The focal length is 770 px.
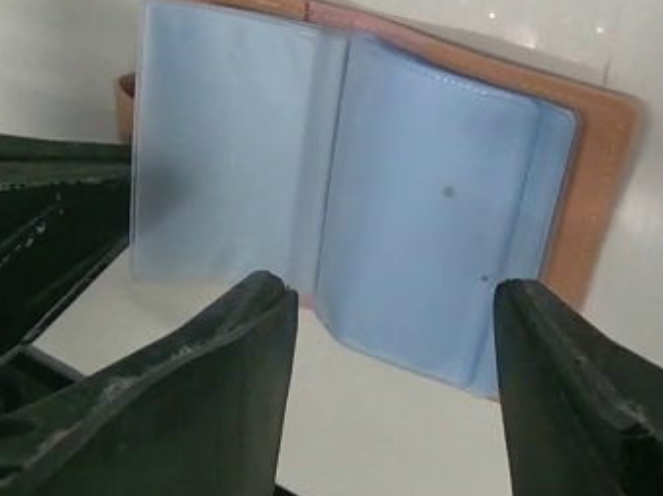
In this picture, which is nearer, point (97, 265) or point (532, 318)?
point (532, 318)

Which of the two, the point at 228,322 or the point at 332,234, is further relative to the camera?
the point at 332,234

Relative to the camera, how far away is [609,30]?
0.600 ft

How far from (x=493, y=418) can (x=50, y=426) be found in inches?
7.59

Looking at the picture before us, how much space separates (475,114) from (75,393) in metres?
0.137

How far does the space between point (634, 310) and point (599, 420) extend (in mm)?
142

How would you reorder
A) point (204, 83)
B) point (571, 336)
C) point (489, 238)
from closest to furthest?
point (571, 336), point (489, 238), point (204, 83)

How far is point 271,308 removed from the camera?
0.416 ft

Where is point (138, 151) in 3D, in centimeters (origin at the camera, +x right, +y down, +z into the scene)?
(-5.9, -3.0, 24.2)

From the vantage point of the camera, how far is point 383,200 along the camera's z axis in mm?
225

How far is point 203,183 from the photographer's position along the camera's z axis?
0.246 meters

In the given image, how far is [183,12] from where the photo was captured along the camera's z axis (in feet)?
0.752

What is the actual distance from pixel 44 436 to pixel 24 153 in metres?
0.188

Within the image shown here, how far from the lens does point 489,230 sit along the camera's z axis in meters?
0.210

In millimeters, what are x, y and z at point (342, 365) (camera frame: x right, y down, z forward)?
(4, 41, 277)

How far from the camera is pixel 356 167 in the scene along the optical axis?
0.232m

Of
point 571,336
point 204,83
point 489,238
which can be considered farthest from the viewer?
point 204,83

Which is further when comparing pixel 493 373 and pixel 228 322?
pixel 493 373

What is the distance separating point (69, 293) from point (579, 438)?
18.3 centimetres

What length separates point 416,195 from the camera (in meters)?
0.218

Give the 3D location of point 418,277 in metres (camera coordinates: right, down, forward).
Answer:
(0.026, 0.009, 0.228)

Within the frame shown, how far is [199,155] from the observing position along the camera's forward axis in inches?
9.54

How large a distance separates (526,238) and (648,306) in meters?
0.038
